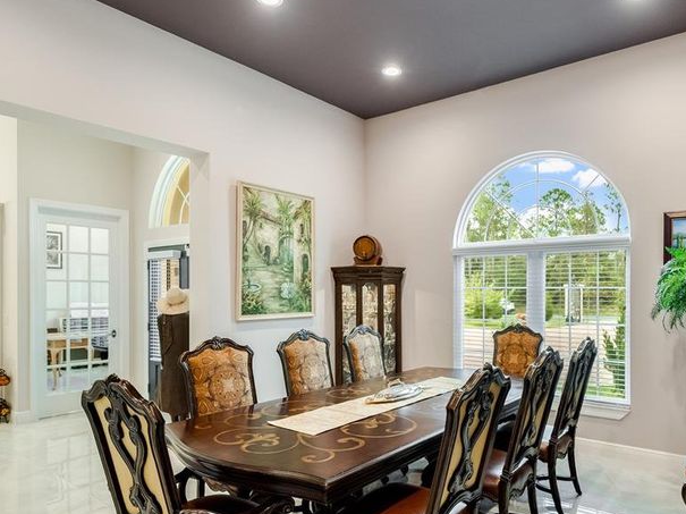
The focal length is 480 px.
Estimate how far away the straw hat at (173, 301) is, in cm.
455.9
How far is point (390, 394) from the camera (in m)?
3.074
